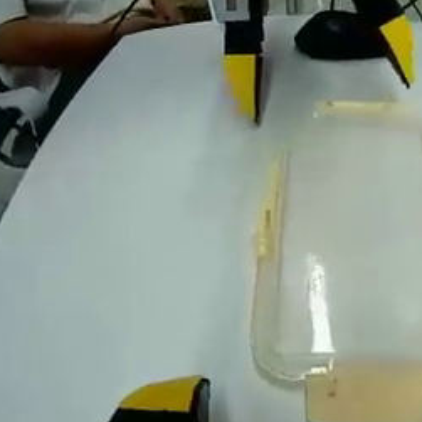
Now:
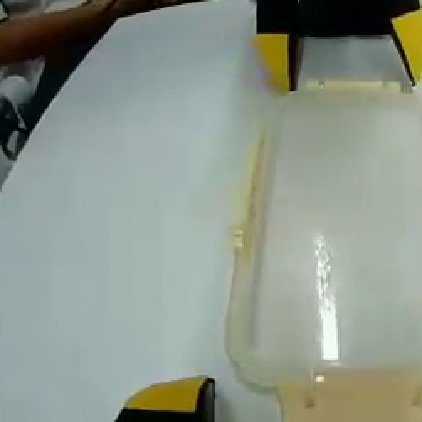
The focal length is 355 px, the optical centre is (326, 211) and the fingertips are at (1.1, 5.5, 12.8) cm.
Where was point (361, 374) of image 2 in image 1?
[377, 369]
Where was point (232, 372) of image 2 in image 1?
[256, 370]
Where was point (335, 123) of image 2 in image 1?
[342, 140]
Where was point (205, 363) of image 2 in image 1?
[211, 363]
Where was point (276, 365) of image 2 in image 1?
[295, 363]
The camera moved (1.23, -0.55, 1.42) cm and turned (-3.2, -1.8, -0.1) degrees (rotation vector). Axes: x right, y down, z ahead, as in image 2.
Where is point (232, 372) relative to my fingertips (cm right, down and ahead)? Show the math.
In image 1: (256, 370)
Lens distortion: significant, but it mostly cancels in the depth
Corrected for the turn = (256, 370) rotated by (3.2, 1.8, 0.1) degrees = (269, 346)
Disparity in x = 269 - 232 = 37 px
Pixels from centre = 269 - 326 = -57 px
Depth = (focal length * move right - pixels from centre * move ahead) / disparity = (355 * 1.23 - (-57) * 1.42) / 37 = (436.65 - (-80.94)) / 37 = 517.59 / 37 = 14.0 cm
Right of the camera: about -4.1 cm
Down from the camera: about 7.1 cm
Offset = (right, down, depth) - fingertips = (-4.1, 7.1, 14.0) - (1.1, 5.5, 12.8) = (-5.2, 1.6, 1.2) cm
Between the fingers? no
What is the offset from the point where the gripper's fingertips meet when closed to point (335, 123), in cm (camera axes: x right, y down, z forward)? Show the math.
In image 1: (342, 140)
Lens distortion: small
Corrected for the turn = (342, 140) rotated by (3.2, 1.8, 0.1) degrees = (354, 119)
Disparity in x = 354 - 335 = 19 px
Pixels from centre = 354 - 326 = 28 px
Depth = (focal length * move right - pixels from centre * move ahead) / disparity = (355 * 1.23 - 28 * 1.42) / 19 = (436.65 - 39.76) / 19 = 396.89 / 19 = 20.9 cm
Right of the camera = (x - centre x) * depth / focal length = (335 - 326) * 20.9 / 355 = 0.5 cm
Down from the camera = (y - centre y) * depth / focal length = (123 - 211) * 20.9 / 355 = -5.2 cm
Offset = (right, down, depth) - fingertips = (0.5, -5.2, 20.9) - (1.1, 5.5, 12.8) = (-0.6, -10.7, 8.1) cm
Between the fingers? no
